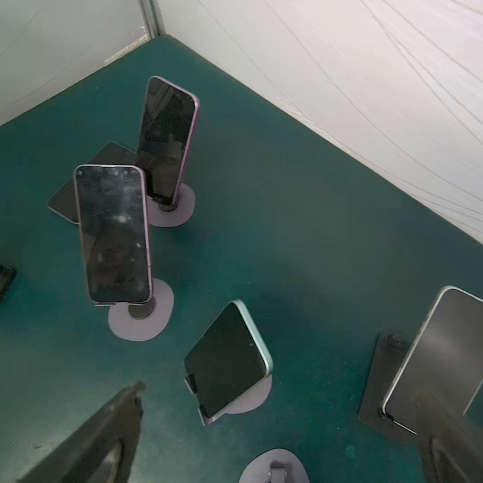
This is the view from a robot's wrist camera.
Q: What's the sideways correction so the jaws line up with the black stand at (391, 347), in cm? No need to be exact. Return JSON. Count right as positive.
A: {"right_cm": 16}
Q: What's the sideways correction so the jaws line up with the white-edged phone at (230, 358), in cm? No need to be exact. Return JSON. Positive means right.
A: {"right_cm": -4}
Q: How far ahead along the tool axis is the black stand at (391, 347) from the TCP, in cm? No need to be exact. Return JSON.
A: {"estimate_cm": 23}
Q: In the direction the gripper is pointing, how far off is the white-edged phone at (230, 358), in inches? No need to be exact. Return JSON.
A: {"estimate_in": 6}
